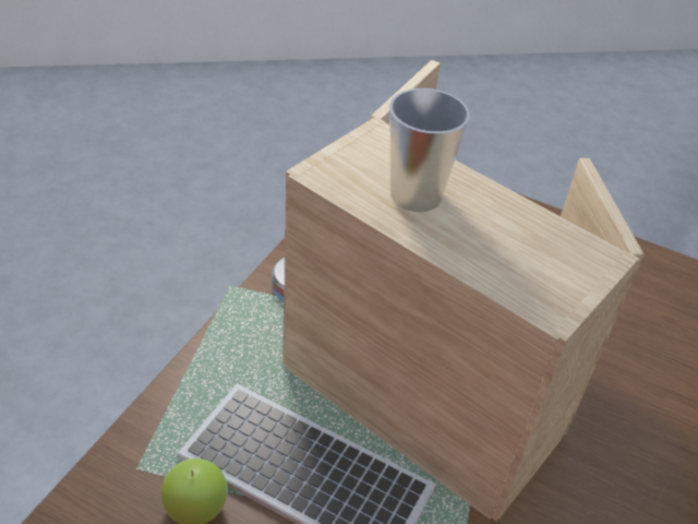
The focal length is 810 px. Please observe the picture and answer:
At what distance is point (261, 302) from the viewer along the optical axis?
1242mm

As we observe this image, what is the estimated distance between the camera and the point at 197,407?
3.595 ft

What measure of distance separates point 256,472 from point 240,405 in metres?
0.10

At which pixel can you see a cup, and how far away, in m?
(421, 149), 0.821 m

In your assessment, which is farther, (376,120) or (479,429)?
(376,120)

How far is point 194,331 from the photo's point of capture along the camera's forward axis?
2.36 m

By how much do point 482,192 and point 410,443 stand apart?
0.34 m

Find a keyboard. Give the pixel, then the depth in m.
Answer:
(303, 466), 1.021 m

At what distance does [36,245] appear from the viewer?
2577 mm

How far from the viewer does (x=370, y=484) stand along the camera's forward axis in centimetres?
101.1

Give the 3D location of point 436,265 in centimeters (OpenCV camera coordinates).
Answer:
(9.0, 0.4, 83.1)

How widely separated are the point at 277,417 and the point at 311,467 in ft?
0.29

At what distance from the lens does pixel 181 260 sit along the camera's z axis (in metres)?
2.57

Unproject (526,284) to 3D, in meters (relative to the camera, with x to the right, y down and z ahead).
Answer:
(0.180, 0.023, 0.820)

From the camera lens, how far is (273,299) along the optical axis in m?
1.25

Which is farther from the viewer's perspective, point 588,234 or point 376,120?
point 376,120

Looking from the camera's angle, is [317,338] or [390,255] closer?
[390,255]

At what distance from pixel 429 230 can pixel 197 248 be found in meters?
1.84

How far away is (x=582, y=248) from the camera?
0.87 metres
